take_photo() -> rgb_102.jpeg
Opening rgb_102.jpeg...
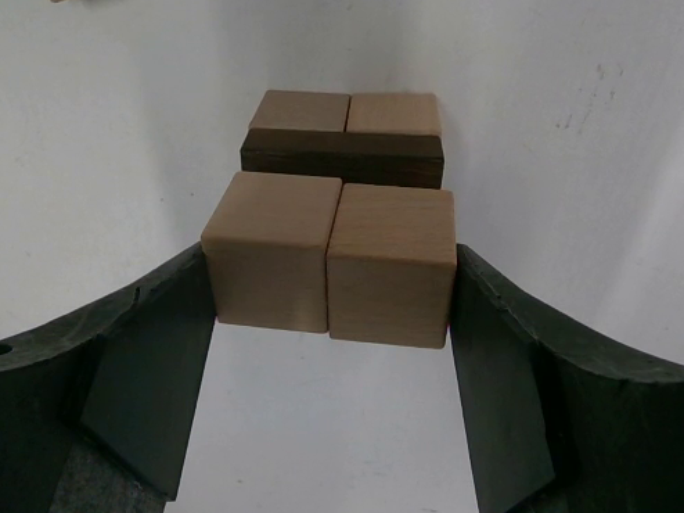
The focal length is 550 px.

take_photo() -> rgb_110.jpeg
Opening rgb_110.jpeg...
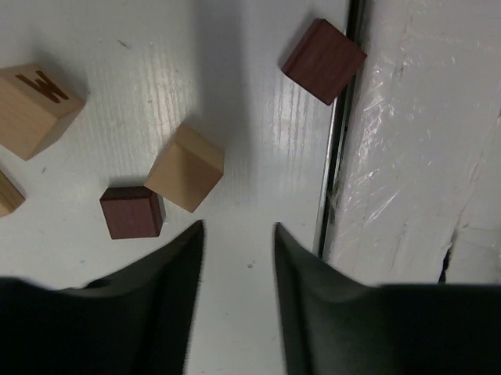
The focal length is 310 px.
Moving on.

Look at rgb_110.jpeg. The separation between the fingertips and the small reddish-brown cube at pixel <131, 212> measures 71 millimeters.
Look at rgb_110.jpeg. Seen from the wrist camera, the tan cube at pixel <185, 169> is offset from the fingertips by 26 millimeters to the left.
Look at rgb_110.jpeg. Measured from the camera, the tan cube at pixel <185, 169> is 152 millimeters away.
